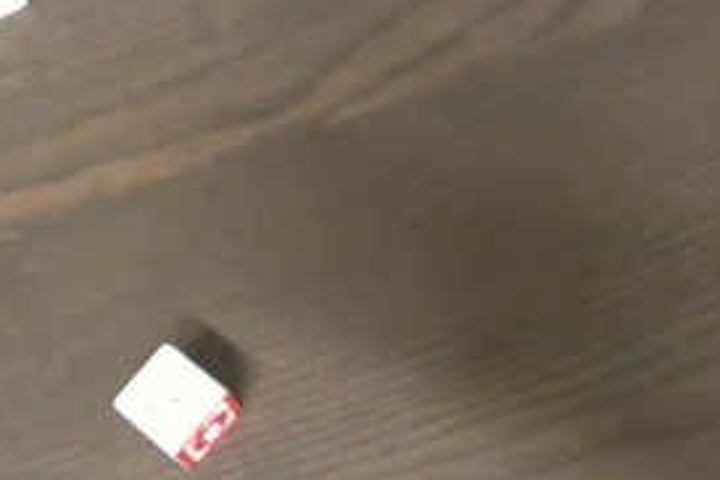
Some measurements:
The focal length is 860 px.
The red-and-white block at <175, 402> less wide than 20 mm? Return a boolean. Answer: False
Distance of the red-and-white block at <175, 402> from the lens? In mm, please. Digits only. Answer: 300
